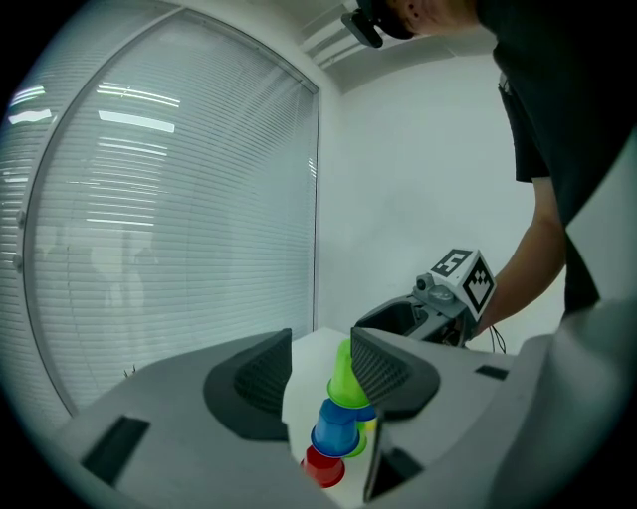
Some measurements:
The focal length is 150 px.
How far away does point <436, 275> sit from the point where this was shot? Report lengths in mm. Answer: 187 mm
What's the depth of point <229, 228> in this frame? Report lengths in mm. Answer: 440 mm
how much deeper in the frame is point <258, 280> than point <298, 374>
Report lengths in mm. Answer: 164 mm
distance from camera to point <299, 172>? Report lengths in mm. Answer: 675 mm
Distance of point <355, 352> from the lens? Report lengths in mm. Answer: 100 mm
